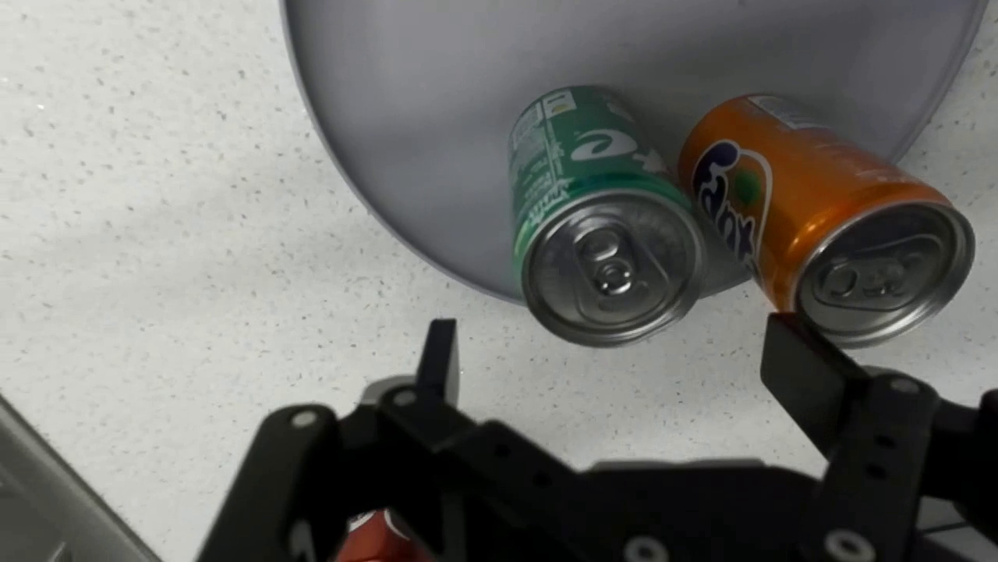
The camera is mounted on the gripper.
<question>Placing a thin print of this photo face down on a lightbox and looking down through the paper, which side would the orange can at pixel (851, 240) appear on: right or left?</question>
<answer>Left.</answer>
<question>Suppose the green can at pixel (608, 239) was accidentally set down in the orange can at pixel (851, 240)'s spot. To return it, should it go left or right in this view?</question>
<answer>Left.</answer>
